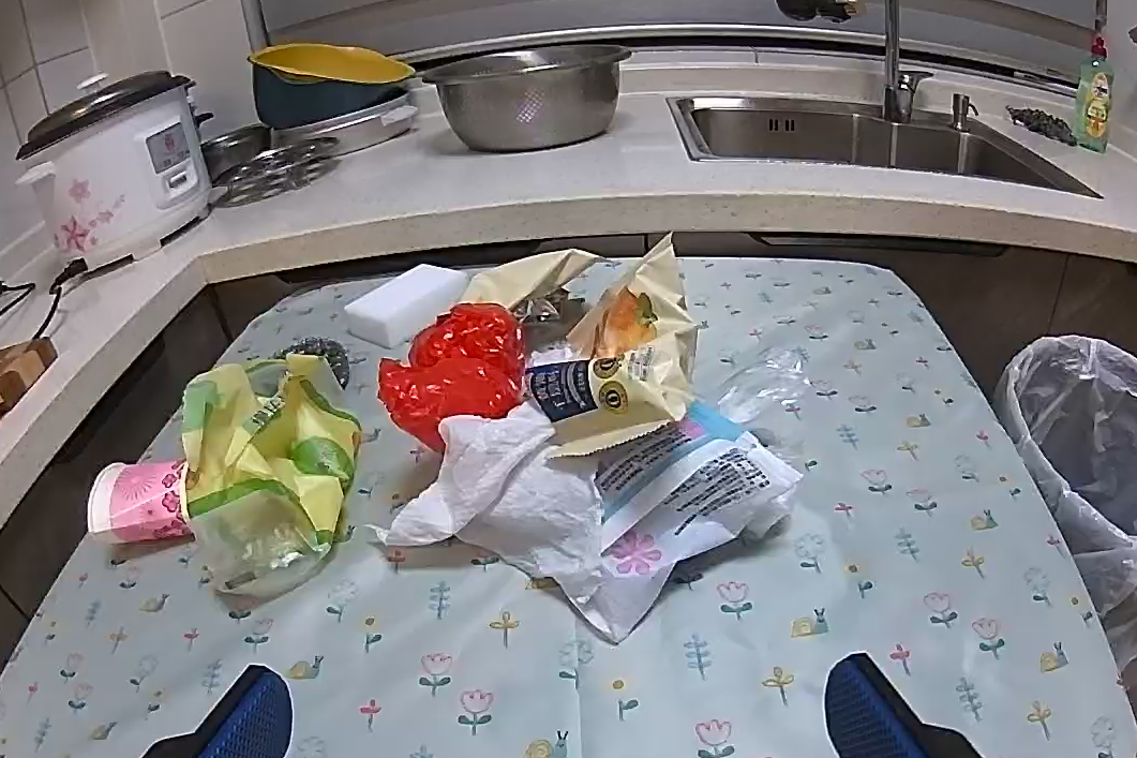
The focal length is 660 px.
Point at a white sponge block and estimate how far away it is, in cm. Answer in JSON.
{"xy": [407, 300], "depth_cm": 55.7}
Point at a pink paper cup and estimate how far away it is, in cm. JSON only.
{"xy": [134, 504], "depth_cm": 37.6}
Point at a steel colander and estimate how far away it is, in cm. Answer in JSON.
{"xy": [525, 97], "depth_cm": 69.5}
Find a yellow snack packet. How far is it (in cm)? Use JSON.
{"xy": [627, 375], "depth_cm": 28.3}
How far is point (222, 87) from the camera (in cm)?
100.3
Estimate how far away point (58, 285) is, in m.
0.636
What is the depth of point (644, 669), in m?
0.294
